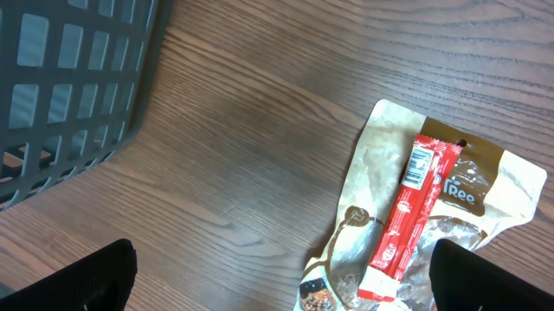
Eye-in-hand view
> Suppose I mirror this picture across its horizontal axis. Would the snack pouch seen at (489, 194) then appear on the left or right?
right
> Could the gripper sweep through the whole left half of the photo and hit the snack pouch?
no
